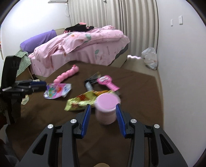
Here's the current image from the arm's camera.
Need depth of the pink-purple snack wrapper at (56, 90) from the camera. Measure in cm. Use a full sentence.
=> The pink-purple snack wrapper at (56, 90) is at a depth of 26.3cm.
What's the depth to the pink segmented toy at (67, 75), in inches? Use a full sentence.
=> Relative to the camera, the pink segmented toy at (67, 75) sits at a depth of 12.9in.
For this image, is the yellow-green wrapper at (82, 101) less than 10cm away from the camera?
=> Nope.
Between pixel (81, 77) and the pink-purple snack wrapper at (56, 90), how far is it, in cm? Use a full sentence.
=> distance from the pink-purple snack wrapper at (56, 90) to pixel (81, 77) is roughly 12.3cm
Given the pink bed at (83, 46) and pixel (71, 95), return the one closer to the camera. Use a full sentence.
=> For the pink bed at (83, 46) versus pixel (71, 95), closer to the camera is pixel (71, 95).
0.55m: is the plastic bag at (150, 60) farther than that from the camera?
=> Yep.
